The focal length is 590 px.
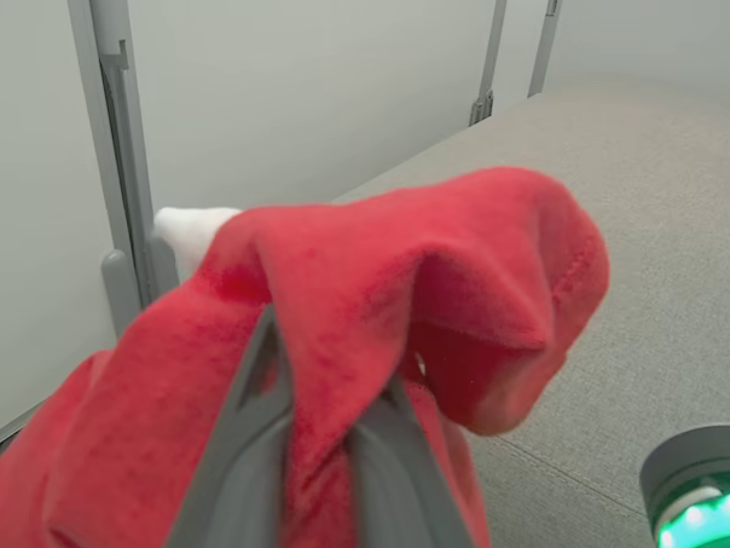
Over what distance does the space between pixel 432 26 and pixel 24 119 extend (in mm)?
882

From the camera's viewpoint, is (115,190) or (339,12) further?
(339,12)

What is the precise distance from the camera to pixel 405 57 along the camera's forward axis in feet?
3.942

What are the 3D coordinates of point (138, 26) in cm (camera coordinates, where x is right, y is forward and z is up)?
(-26.9, 68.6, 29.5)

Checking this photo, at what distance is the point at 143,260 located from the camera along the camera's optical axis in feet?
2.706

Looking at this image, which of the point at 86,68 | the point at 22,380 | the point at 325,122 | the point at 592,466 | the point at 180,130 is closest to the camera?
the point at 592,466

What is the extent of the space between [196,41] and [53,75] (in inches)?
8.17

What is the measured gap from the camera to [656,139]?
87.2 centimetres

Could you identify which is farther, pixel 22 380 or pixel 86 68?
pixel 22 380

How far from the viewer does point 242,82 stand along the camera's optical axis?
0.859 metres

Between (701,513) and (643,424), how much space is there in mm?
294

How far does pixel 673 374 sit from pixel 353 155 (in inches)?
32.87

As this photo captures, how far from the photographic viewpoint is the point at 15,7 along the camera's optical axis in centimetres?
56.3

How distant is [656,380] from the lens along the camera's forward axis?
450 mm

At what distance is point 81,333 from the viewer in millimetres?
771

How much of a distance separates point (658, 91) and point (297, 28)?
724 mm

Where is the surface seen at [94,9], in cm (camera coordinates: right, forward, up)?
(-30.1, 64.0, 29.7)

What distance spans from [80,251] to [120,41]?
0.260m

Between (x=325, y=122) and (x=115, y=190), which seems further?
(x=325, y=122)

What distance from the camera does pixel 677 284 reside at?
1.784 ft

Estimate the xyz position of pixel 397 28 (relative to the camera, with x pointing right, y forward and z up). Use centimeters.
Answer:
(6.1, 113.9, 47.1)

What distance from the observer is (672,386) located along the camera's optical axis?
0.445 m

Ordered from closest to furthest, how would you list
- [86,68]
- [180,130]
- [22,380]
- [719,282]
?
[719,282] → [86,68] → [22,380] → [180,130]
